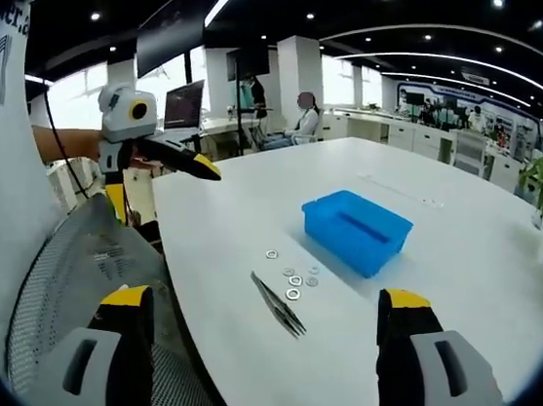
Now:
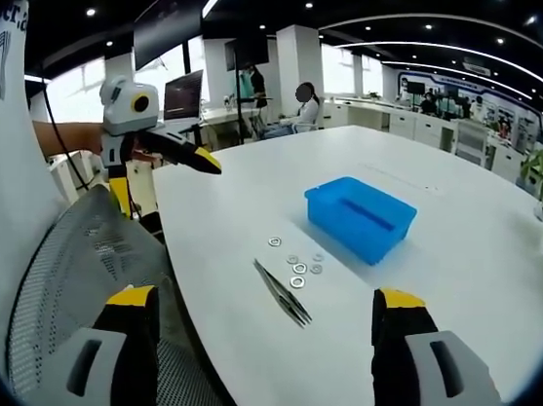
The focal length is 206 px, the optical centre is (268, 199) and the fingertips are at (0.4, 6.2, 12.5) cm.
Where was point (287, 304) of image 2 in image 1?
[282, 316]
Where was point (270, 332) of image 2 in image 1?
[266, 342]
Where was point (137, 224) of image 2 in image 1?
[134, 231]
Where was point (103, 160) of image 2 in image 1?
[101, 166]
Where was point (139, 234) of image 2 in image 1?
[135, 240]
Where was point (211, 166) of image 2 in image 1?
[210, 172]
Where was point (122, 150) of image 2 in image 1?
[120, 157]
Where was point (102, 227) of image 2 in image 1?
[99, 234]
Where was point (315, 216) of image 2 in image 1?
[312, 229]
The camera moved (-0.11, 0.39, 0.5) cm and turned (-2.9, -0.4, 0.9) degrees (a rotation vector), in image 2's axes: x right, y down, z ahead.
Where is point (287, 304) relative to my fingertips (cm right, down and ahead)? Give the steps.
Same point in image 1: (282, 316)
Lens distortion: too large to triangulate
Depth by eye ≈ 22.0 cm
Right of the camera ≈ 2.3 cm
Down from the camera ≈ 12.5 cm
Offset = (right, down, depth) − fingertips = (2.3, 12.5, 22.0) − (0.4, 6.2, 12.5) = (1.9, 6.3, 9.5) cm
Is that point where the fingertips would close? no
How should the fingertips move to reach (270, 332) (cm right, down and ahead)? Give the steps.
Same point in image 1: (266, 342)
Lens distortion: too large to triangulate
Depth by eye ≈ 18.9 cm
Right of the camera ≈ 0.3 cm
Down from the camera ≈ 14.4 cm
Offset = (right, down, depth) − fingertips = (0.3, 14.4, 18.9) − (0.4, 6.2, 12.5) = (-0.1, 8.2, 6.4) cm
Is that point where the fingertips would close? no
